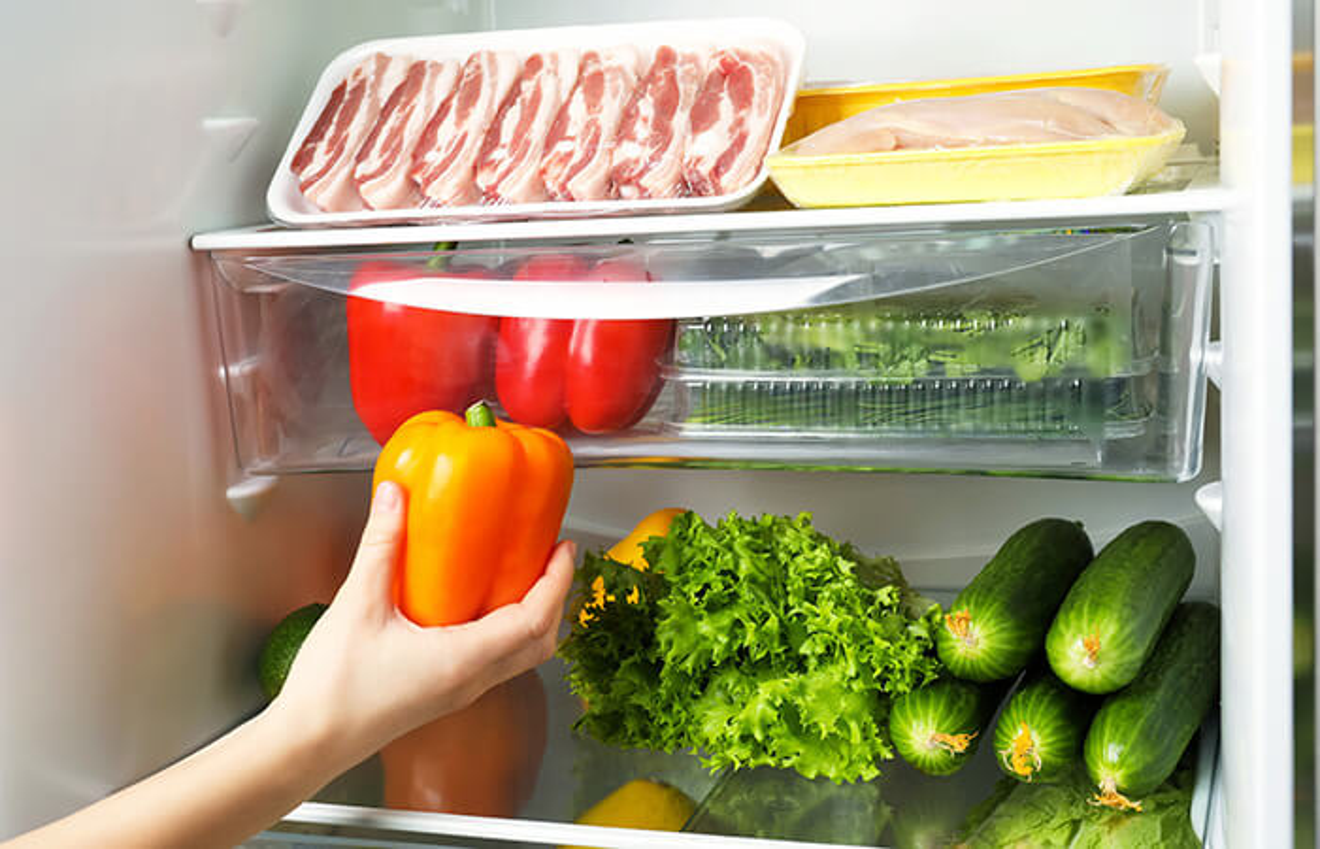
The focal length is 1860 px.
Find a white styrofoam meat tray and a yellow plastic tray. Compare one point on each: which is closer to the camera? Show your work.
White styrofoam meat tray: at (527, 44), depth ≈ 98.2 cm
Yellow plastic tray: at (973, 172), depth ≈ 82.0 cm
Comparison: 82.0 < 98.2
Closer: yellow plastic tray
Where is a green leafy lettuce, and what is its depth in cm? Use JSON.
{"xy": [751, 646], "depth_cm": 85.6}
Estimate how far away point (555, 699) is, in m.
0.99
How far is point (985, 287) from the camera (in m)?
0.84
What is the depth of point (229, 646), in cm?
95.0
